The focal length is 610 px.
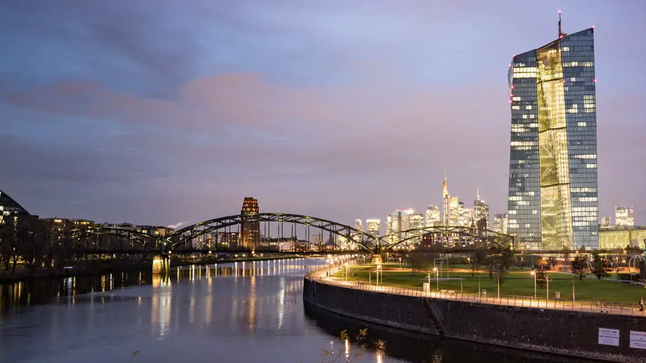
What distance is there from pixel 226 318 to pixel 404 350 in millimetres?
30213

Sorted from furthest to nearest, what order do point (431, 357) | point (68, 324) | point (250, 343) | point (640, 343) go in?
point (68, 324) > point (250, 343) > point (431, 357) > point (640, 343)

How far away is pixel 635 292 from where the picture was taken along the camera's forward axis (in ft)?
210

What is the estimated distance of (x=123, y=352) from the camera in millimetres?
52360

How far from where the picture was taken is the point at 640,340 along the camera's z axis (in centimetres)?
4068

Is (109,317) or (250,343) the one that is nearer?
(250,343)

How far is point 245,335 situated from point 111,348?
12961 mm

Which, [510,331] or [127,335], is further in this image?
[127,335]

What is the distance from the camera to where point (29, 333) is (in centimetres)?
6172

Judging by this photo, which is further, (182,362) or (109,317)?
(109,317)

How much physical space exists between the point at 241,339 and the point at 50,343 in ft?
55.1

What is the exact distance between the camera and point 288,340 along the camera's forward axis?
58870 mm

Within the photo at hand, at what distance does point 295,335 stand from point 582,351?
28506 mm

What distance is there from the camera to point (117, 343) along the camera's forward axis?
5707 cm

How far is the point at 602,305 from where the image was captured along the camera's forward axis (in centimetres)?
4827

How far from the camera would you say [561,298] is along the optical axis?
199 feet

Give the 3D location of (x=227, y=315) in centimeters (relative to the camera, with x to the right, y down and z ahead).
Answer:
(-1207, 1704, 7783)

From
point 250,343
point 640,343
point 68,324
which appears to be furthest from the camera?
point 68,324

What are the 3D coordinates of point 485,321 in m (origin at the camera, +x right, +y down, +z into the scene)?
(14.07, 12.18, 51.96)

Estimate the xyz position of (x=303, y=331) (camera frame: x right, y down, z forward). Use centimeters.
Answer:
(-202, 1604, 6522)

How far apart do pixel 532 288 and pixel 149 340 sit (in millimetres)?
47356

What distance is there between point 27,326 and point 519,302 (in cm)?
5074

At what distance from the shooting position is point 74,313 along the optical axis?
78.1 metres
